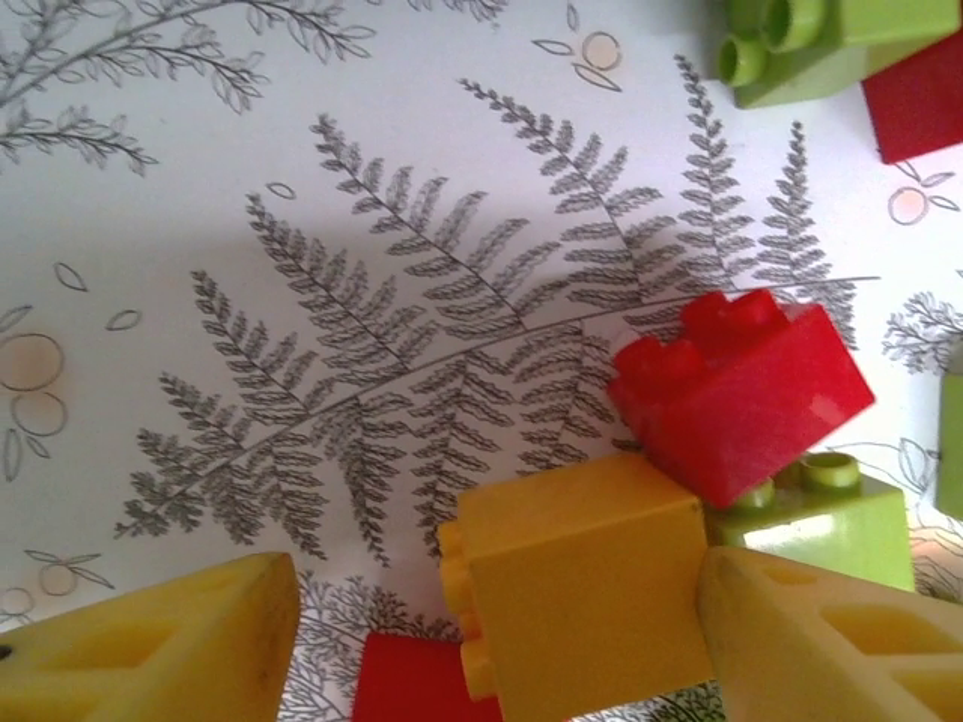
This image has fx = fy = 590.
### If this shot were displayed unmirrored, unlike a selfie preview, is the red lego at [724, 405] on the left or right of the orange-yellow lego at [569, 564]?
right

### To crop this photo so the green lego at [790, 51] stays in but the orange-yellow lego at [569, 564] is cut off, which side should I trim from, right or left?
left

